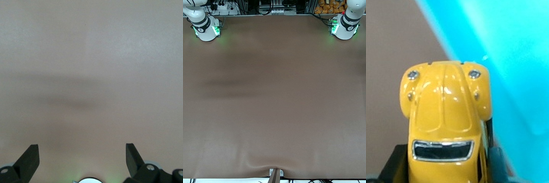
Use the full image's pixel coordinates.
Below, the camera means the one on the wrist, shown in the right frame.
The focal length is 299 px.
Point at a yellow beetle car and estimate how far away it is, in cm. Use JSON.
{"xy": [444, 154], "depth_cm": 13.8}
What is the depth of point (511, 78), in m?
0.362
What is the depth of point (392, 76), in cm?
40.2
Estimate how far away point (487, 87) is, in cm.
14.7
